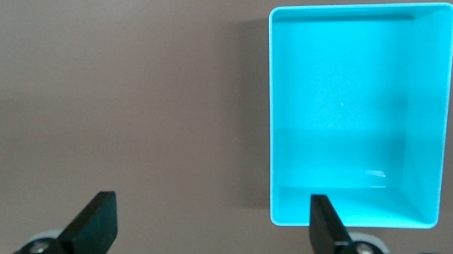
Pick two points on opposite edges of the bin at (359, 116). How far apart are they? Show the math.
Actual size: about 26.2 cm
Edges: (270, 115), (447, 115)
Size in the image = 447 - 270 = 177 px
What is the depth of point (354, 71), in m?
0.544
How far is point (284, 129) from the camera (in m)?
0.569
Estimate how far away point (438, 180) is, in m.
0.476
